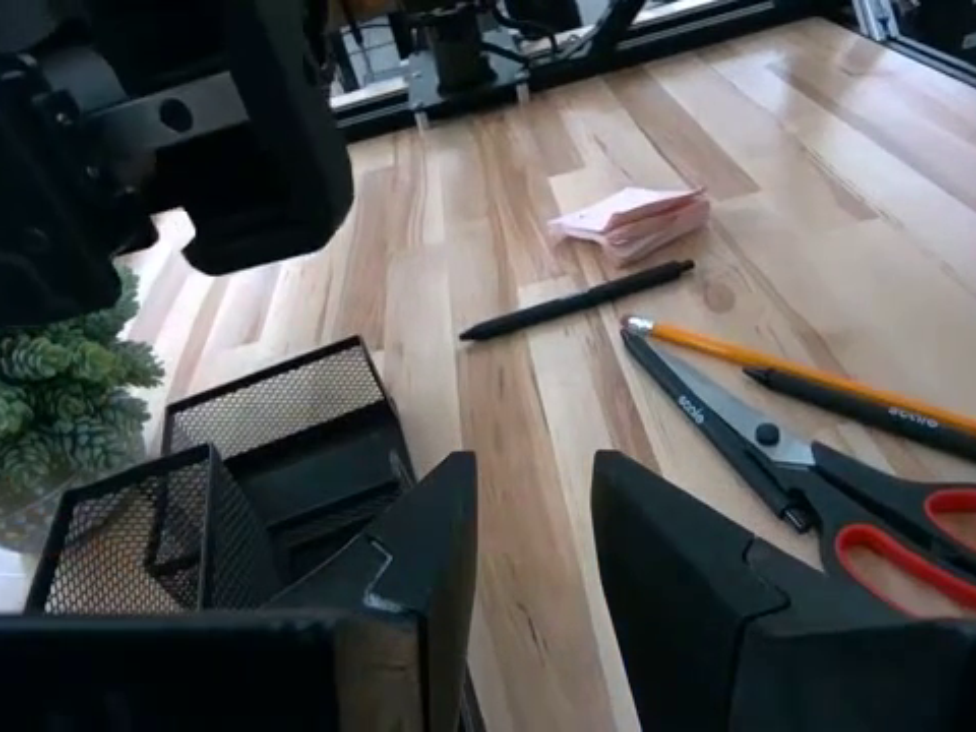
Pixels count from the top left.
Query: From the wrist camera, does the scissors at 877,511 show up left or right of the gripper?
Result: Right.
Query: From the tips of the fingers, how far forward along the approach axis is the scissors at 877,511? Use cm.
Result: 11.8 centimetres.
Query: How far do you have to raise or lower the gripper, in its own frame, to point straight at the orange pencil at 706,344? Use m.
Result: 0.046 metres down.
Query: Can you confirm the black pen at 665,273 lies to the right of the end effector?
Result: Yes.
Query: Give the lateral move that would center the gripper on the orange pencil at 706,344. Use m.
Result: 0.102 metres to the right.
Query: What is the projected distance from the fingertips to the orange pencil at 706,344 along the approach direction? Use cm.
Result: 22.5 centimetres.
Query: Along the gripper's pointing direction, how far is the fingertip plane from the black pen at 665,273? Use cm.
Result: 28.8 centimetres.
